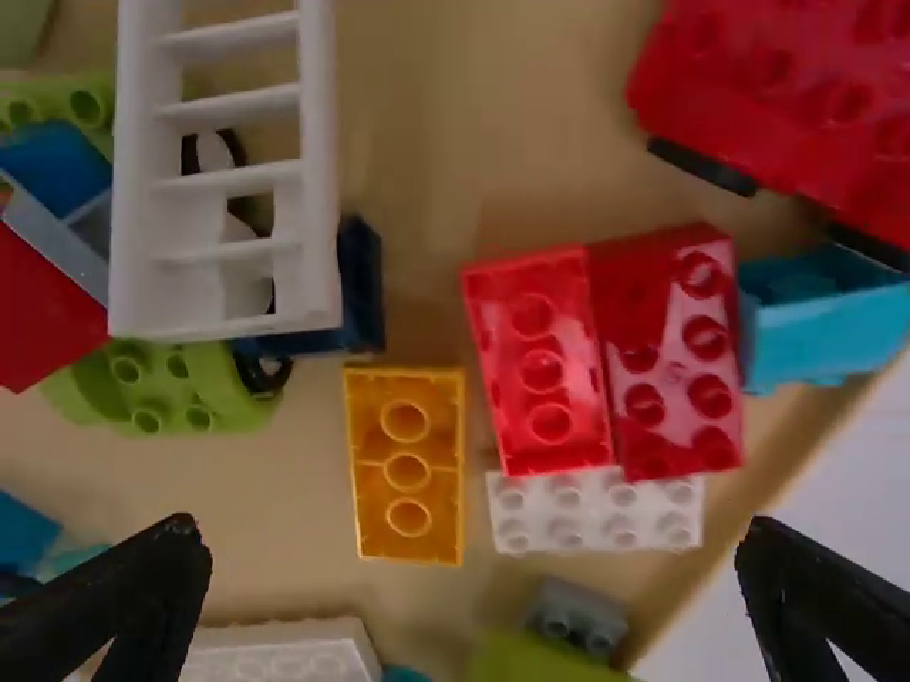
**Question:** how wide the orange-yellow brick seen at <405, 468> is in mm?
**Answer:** 33 millimetres

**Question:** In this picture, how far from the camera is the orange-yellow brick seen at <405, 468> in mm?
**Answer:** 161 millimetres

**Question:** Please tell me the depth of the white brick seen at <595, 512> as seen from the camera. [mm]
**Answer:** 172 millimetres

